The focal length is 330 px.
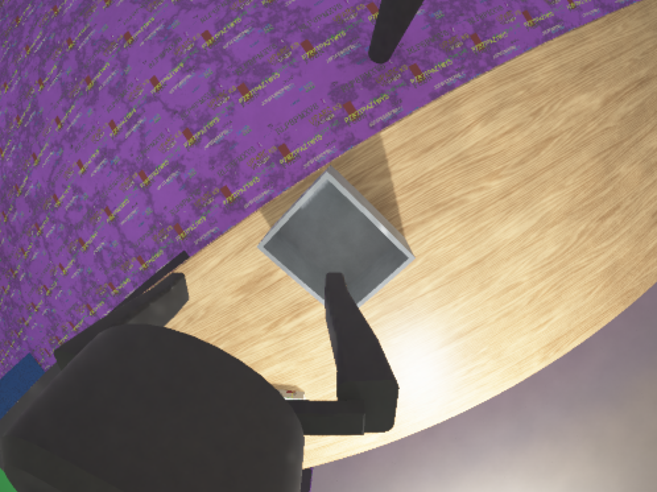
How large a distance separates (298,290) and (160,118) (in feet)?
3.806

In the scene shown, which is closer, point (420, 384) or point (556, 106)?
point (556, 106)

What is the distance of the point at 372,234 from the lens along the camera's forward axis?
503 millimetres

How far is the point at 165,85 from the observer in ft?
3.872

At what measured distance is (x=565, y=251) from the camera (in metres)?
0.494

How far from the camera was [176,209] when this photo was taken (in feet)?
4.491

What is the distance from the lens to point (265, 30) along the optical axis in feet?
3.591

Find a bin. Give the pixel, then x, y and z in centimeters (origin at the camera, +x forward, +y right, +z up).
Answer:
(337, 240), at (51.0, 1.3, 0.8)

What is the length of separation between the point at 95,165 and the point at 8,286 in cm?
152.9

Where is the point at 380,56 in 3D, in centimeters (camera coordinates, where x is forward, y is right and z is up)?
(99.9, 18.0, 66.1)

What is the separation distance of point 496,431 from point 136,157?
68.69 inches

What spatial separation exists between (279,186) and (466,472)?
121.0 centimetres

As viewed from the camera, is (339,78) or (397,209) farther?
(339,78)

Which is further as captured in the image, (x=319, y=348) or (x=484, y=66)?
(x=484, y=66)

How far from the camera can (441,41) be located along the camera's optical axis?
1.068 meters

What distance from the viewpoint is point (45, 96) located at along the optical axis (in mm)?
1190

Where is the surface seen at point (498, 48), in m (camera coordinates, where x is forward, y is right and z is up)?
(1.051, 0.697, 0.815)

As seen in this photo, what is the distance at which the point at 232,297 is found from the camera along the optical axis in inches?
22.04
